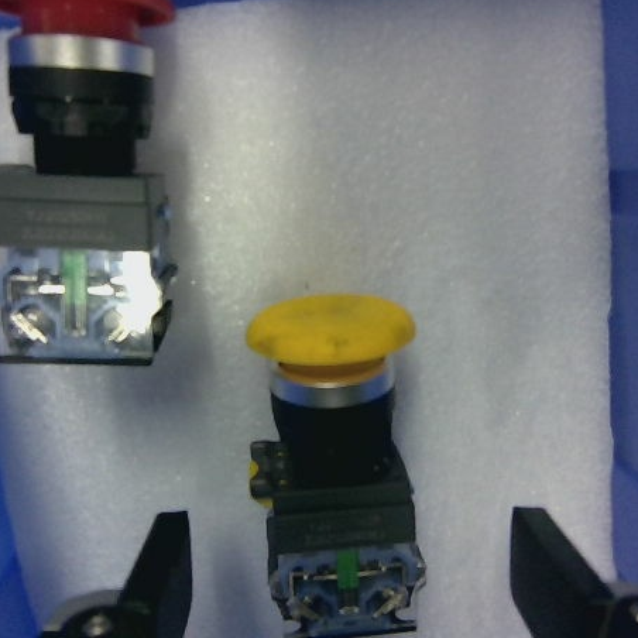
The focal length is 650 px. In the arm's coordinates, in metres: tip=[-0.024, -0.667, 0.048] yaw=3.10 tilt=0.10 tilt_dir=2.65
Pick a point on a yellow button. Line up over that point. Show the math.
Yellow button: pixel (333, 442)
Going straight down, the gripper lands at: (347, 536)
Gap right in the picture ≈ -0.004 m
Gap up in the picture ≈ 0.026 m
Picture right, in the arm's axes = (cos(yaw), sin(yaw)) = (cos(3.10), sin(3.10)) = (-0.999, 0.042)
Picture up, in the arm's axes = (-sin(yaw), cos(yaw)) = (-0.042, -0.999)
Move = gap right × picture right + gap up × picture up = -0.004 × (-0.999, 0.042) + 0.026 × (-0.042, -0.999) = (0.003, -0.026) m
Target = tip + move = (-0.024, -0.667) + (0.003, -0.026) = (-0.021, -0.693) m
Distance to move = √(0.003² + (-0.026)²) = 0.026 m
Lined up already (within 0.02 m)? 0.026 ≥ 0.02, so no
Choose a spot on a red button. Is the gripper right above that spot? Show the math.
Red button: pixel (78, 172)
Going straight down, the gripper lands at: (347, 536)
Gap right in the picture ≈ -0.057 m
Gap up in the picture ≈ 0.088 m
Picture right, in the arm's axes = (cos(yaw), sin(yaw)) = (cos(3.10), sin(3.10)) = (-0.999, 0.042)
Picture up, in the arm's axes = (-sin(yaw), cos(yaw)) = (-0.042, -0.999)
Move = gap right × picture right + gap up × picture up = -0.057 × (-0.999, 0.042) + 0.088 × (-0.042, -0.999) = (0.053, -0.090) m
Target = tip + move = (-0.024, -0.667) + (0.053, -0.090) = (0.029, -0.757) m
Distance to move = √(0.053² + (-0.090)²) = 0.104 m
Lined up (within 0.02 m)? 0.104 ≥ 0.02, so no
